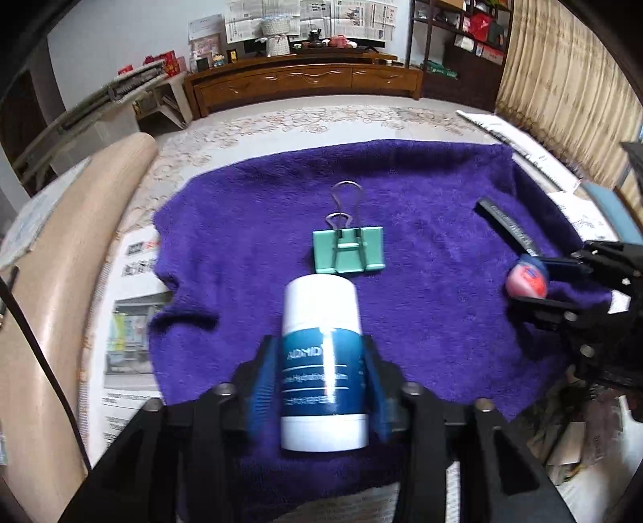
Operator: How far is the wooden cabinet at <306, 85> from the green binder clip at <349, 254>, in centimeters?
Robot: Around 189.7 centimeters, point to point.
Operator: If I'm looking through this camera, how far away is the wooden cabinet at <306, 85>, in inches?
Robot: It's 55.2 inches away.
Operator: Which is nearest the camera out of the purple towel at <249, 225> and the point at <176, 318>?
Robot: Closer: the point at <176, 318>
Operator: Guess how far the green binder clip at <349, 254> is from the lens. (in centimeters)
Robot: 14.5 centimeters, roughly.
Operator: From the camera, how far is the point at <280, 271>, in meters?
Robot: The camera is 0.152 meters from the point at <280, 271>.
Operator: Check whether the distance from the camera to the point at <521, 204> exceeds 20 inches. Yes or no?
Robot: No.
